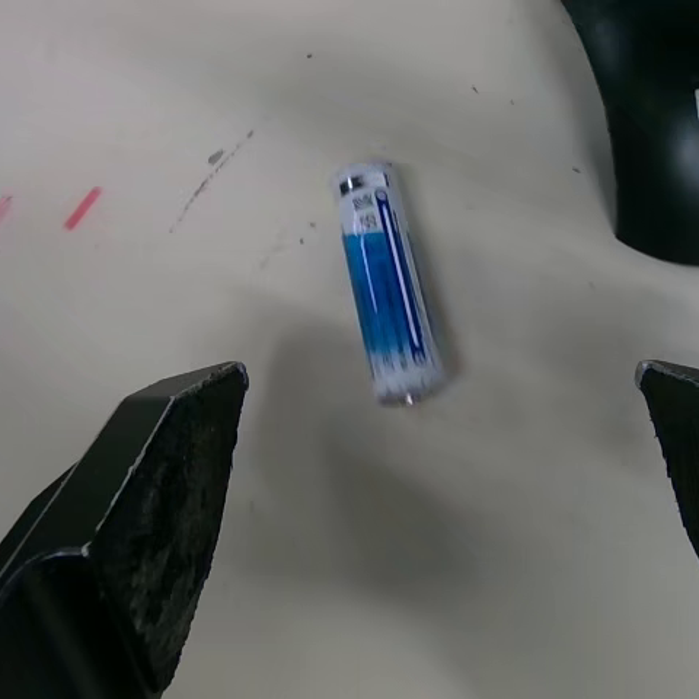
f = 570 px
What distance is the battery at pixel (389, 281) from the camera at? Tell me briefly.
117 mm from the camera.
Estimate the battery at pixel (389, 281)'s real width, not how big it looks in the image. Answer in a sentence.
That'd be about 14 mm.
